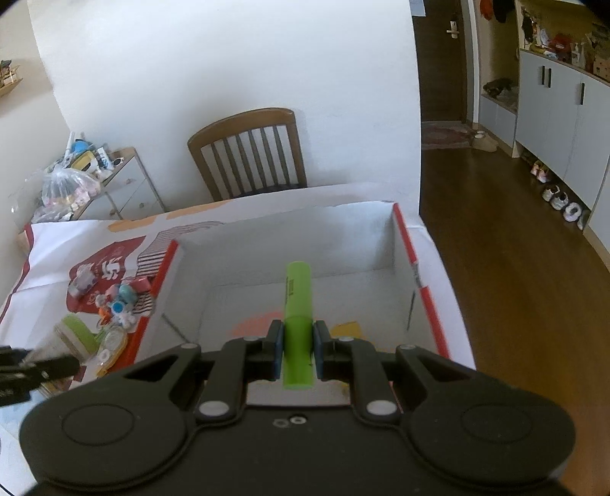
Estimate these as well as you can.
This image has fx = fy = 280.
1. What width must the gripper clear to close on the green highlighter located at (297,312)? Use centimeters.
1.3 cm
